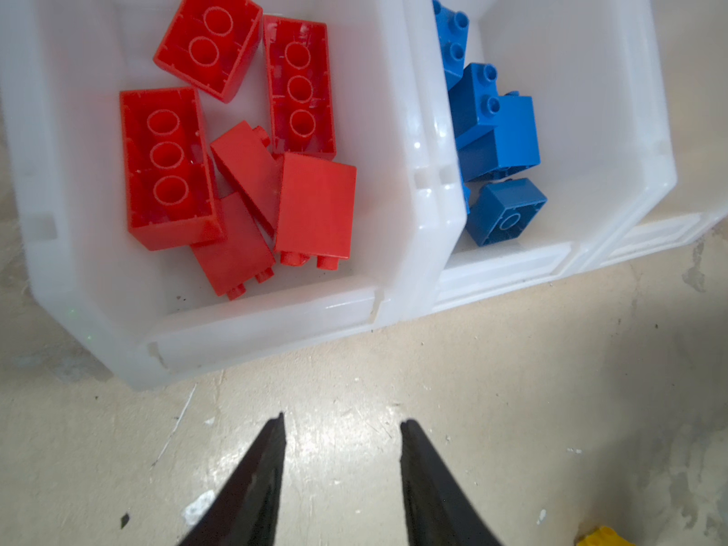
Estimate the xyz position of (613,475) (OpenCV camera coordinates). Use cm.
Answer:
(19.3, 14.7, 25.5)

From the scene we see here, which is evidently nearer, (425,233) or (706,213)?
(425,233)

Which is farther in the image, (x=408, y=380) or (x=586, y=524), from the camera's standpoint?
(x=586, y=524)

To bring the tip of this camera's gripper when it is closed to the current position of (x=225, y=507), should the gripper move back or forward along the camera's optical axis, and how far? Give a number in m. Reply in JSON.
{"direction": "back", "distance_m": 0.033}

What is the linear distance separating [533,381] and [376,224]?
6.88 inches

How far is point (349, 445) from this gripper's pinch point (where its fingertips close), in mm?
99

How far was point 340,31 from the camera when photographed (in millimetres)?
139

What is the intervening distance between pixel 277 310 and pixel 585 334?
242 mm

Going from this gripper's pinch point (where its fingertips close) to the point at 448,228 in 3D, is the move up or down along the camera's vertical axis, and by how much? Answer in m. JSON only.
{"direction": "up", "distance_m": 0.064}

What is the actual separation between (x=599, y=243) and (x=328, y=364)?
0.17 meters

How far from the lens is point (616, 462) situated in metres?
0.26

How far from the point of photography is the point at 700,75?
214 mm

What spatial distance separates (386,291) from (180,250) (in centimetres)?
10.6

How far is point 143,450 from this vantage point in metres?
0.15

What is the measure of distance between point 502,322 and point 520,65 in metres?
0.16

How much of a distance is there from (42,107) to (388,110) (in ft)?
0.33

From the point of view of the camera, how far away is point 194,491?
6.08 inches

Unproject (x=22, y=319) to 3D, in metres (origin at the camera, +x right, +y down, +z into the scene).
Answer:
(-0.157, 0.020, 0.131)

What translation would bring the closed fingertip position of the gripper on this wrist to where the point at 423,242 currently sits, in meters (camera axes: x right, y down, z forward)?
(0.029, -0.059, 0.020)

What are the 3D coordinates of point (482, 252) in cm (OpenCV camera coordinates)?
(6.8, -1.1, 18.2)

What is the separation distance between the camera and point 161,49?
12.9 cm

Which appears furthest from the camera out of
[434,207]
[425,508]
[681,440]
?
[681,440]

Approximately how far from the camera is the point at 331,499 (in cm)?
17.9

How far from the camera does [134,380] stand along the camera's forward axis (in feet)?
0.37

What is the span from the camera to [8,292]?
5.09 inches

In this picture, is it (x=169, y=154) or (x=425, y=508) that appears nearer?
(x=425, y=508)

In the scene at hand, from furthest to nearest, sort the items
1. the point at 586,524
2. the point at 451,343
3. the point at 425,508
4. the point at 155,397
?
the point at 586,524 → the point at 451,343 → the point at 155,397 → the point at 425,508
